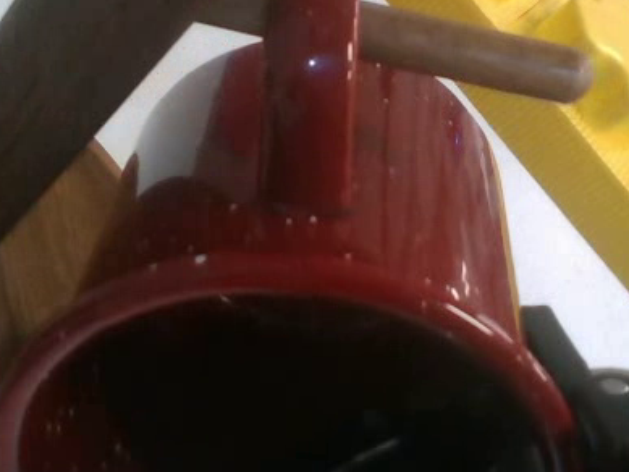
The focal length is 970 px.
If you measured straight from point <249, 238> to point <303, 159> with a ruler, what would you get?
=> Going straight from point <249, 238> to point <303, 159> covers 13 mm.
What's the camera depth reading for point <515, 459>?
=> The range from the camera to point <515, 459> is 115 mm.
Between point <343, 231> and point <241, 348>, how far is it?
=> Between point <241, 348> and point <343, 231>, the distance is 76 mm.
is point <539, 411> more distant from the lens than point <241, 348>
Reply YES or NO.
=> NO
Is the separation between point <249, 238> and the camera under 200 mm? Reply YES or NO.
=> YES
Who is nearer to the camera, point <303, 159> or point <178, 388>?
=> For point <303, 159> versus point <178, 388>, closer to the camera is point <303, 159>.
